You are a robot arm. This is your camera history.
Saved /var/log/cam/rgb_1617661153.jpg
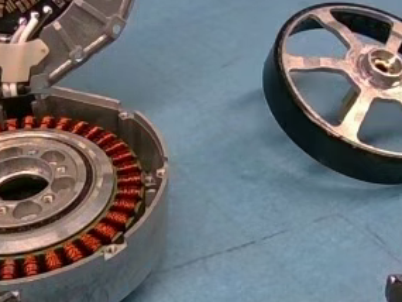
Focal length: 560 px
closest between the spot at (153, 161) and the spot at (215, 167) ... spot at (153, 161)
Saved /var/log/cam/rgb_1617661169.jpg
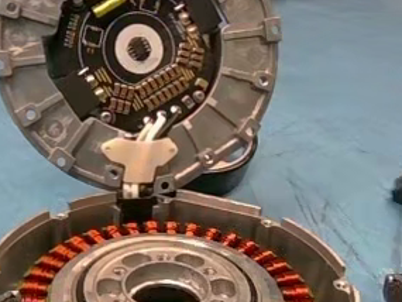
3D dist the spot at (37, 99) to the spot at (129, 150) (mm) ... 31
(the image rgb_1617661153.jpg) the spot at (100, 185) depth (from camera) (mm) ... 165
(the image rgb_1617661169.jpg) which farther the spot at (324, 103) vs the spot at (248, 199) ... spot at (324, 103)
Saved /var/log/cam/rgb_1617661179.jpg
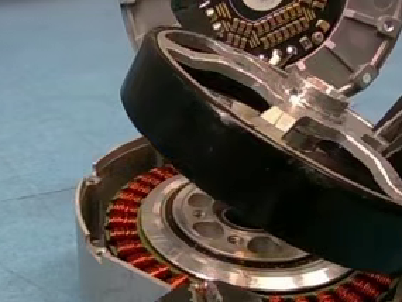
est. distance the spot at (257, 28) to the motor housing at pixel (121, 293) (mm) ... 102
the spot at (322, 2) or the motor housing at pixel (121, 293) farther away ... spot at (322, 2)
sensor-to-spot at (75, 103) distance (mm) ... 271
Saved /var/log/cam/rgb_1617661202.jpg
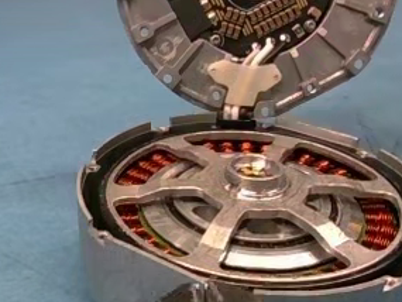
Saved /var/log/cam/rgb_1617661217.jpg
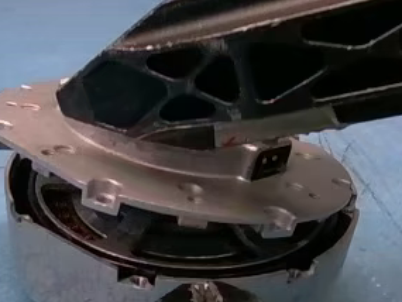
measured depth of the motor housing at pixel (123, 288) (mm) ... 113
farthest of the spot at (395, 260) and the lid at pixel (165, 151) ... spot at (395, 260)
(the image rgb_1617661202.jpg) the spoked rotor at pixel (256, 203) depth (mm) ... 138
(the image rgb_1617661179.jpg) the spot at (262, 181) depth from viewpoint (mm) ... 99
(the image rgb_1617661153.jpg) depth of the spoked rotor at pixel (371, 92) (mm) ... 218
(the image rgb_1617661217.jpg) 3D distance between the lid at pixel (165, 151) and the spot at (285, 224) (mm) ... 30
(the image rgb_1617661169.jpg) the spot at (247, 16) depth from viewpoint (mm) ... 184
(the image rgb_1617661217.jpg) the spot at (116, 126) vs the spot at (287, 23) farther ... spot at (116, 126)
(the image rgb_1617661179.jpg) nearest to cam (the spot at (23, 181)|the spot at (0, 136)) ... spot at (23, 181)
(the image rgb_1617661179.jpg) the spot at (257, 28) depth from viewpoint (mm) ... 184
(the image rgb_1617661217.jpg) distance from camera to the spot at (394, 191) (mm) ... 220
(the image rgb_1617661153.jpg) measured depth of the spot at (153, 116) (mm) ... 236
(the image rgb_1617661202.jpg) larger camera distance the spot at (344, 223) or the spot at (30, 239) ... spot at (30, 239)
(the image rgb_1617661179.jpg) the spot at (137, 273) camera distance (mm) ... 113
